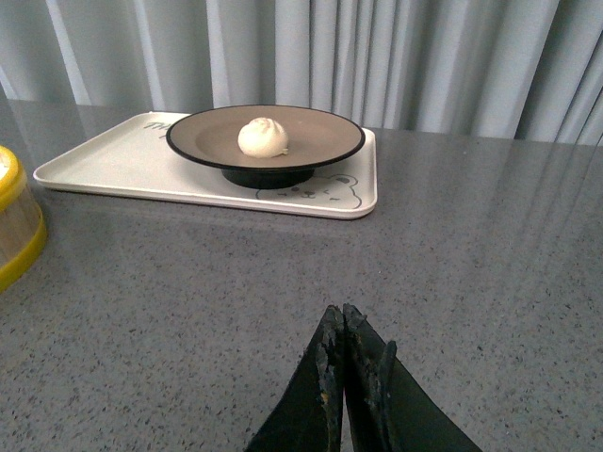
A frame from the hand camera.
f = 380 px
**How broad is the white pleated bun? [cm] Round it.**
6

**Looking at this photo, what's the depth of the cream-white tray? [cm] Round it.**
47

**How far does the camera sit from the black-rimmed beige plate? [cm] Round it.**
48

